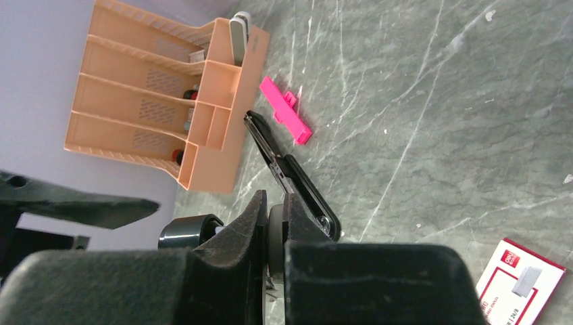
**How far away does the surface at (435, 57) sit from the point where this was shot, in cm? Just the number.**
29.9

**Nearer to camera: the surface at (327, 250), or the surface at (546, 108)?**
surface at (327, 250)

**The surface at (42, 308) or the surface at (17, 178): which one is farther away from the camera?**
surface at (17, 178)

**what is distance of the surface at (436, 220) to the camera
Use cm. Just the number.**
27.2

**camera to the surface at (550, 50) distance pls
Use cm. Just the number.**
22.7

**Now find how far the surface at (327, 250) is from the surface at (546, 108). Use cm. Just the number.**
27.4

**Give an estimate of the distance between the surface at (550, 50) and the surface at (436, 220). Use cm. Just the number.**
16.3

